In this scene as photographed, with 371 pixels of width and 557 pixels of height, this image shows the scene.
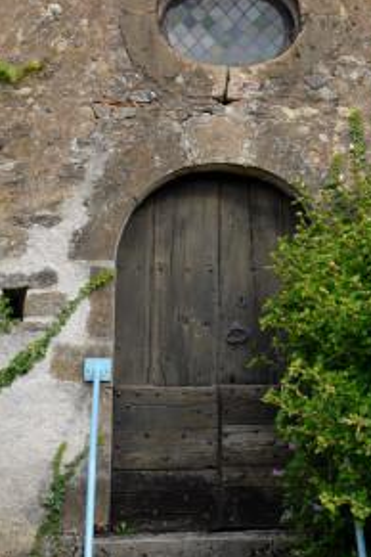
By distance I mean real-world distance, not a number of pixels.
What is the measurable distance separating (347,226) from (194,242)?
111 centimetres

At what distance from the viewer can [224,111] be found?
20.6 ft

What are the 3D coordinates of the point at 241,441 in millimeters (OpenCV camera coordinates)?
(318, 909, 6189)

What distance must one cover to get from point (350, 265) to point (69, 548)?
208cm

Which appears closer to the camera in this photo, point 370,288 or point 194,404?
point 370,288

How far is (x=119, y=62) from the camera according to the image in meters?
6.31

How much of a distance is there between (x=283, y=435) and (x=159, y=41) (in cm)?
255

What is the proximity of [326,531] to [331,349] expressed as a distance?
851 millimetres

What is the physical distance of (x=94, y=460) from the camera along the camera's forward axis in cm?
532

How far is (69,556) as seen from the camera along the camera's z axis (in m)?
5.71

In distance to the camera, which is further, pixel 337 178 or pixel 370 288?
pixel 337 178

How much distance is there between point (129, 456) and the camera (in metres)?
6.14

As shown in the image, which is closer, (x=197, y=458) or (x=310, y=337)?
(x=310, y=337)

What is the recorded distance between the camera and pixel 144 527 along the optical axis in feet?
20.0

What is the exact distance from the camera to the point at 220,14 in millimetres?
6631

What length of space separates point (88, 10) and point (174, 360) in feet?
7.02

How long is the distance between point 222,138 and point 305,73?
657 mm

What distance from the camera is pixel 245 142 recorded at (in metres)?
6.24

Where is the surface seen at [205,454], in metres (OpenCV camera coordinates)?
(0.11, 0.98, 6.18)

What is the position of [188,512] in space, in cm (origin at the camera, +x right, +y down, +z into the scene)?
(2, 128, 613)

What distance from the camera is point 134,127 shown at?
20.5 ft
